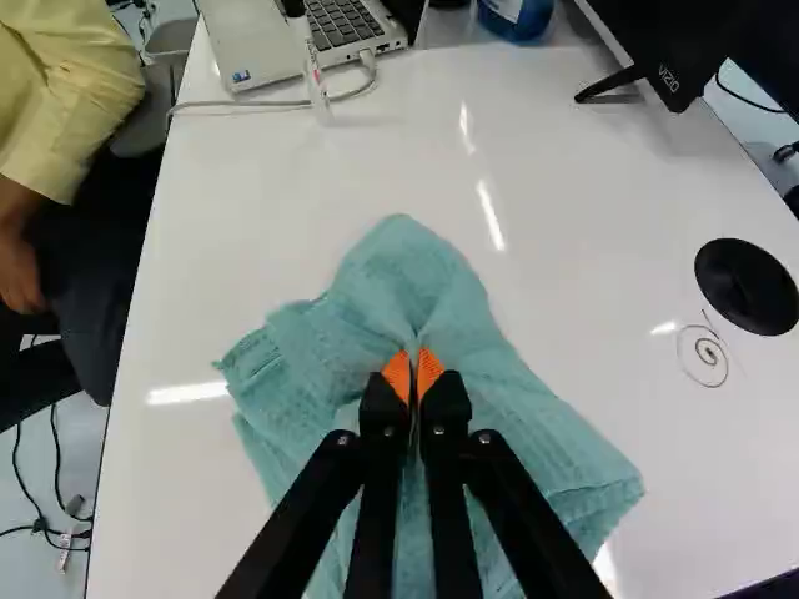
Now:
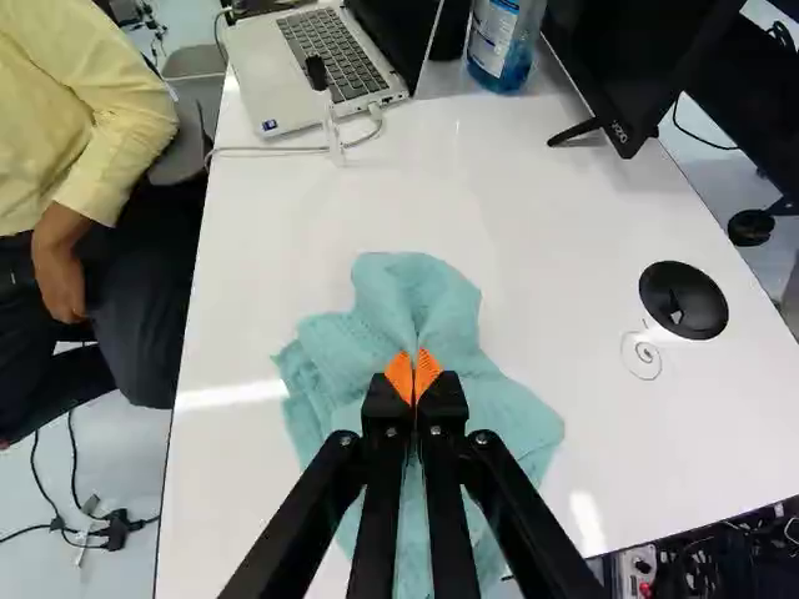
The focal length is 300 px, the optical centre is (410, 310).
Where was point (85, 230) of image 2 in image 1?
[36, 207]
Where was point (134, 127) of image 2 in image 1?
[91, 88]
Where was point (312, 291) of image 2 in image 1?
[287, 274]
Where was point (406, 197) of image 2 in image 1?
[405, 161]
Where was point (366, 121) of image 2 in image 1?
[357, 73]
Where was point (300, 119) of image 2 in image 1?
[277, 70]
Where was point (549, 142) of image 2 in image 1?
[578, 98]
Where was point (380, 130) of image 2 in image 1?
[373, 83]
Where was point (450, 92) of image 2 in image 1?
[456, 42]
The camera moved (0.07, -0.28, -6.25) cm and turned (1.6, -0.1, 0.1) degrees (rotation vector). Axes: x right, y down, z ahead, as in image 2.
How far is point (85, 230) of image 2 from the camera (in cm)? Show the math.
In image 1: (36, 207)
Lens distortion: too large to triangulate
Estimated depth ≈ 45.5 cm
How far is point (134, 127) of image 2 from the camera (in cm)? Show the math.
In image 1: (91, 88)
Lens distortion: too large to triangulate
Estimated depth ≈ 43.8 cm
